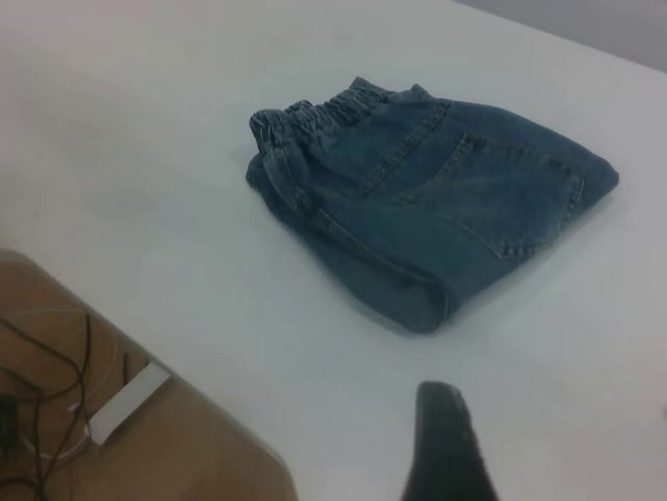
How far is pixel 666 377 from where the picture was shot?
447mm

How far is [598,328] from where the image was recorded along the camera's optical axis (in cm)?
47.3

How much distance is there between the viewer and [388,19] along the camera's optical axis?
0.755 m

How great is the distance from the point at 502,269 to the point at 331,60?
1.114 ft

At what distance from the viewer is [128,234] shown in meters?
0.563

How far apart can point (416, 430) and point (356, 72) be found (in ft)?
1.358

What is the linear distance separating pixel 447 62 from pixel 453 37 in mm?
49

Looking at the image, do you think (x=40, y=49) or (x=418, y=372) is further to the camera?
(x=40, y=49)

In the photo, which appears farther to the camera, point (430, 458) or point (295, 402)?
point (295, 402)

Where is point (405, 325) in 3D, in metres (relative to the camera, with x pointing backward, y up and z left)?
(-0.480, -0.052, -0.059)

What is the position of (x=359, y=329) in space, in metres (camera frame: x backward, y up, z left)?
(-0.484, -0.055, -0.024)

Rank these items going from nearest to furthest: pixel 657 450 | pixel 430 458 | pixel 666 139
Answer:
pixel 430 458
pixel 657 450
pixel 666 139

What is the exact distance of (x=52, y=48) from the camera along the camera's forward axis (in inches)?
29.87

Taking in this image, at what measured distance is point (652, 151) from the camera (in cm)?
58.8

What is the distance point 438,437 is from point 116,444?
39.0 cm

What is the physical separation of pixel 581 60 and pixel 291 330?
1.467ft

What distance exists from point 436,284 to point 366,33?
14.65 inches

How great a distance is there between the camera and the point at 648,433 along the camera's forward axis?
0.422m

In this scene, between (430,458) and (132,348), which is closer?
(430,458)

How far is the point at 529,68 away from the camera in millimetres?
682

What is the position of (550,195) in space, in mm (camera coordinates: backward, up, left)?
(-542, 52, -189)

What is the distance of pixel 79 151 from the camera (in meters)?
0.638

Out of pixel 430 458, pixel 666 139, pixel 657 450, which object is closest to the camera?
pixel 430 458
